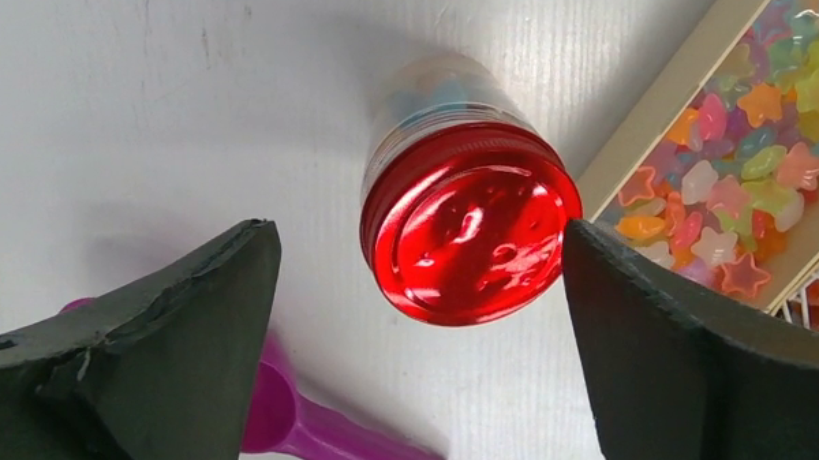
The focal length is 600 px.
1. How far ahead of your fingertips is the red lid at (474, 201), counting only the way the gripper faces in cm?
Roughly 1.5 centimeters.
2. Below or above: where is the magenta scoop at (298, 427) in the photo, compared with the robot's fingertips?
Below.
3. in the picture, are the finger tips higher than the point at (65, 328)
Yes.
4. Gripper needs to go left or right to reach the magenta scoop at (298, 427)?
Left.
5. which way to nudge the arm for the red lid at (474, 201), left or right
Right.
